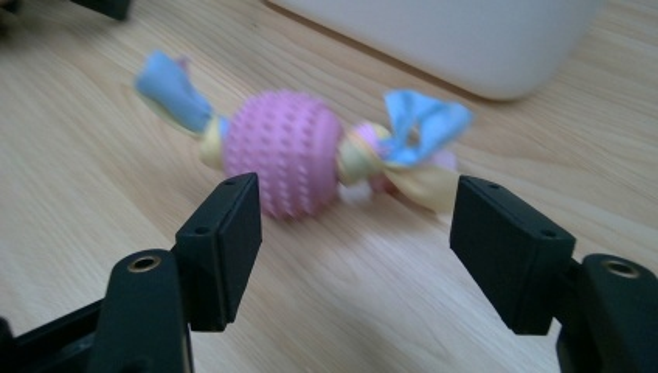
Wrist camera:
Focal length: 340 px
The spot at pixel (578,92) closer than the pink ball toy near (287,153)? no
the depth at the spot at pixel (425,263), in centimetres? Approximately 15.8 centimetres.
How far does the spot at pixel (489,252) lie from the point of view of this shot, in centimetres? It's about 8.5 centimetres away.
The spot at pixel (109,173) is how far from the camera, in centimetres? It's about 18.8 centimetres away.
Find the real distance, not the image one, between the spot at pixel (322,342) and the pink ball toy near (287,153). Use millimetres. I'd say 79 millimetres.
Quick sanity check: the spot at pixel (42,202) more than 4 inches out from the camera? yes
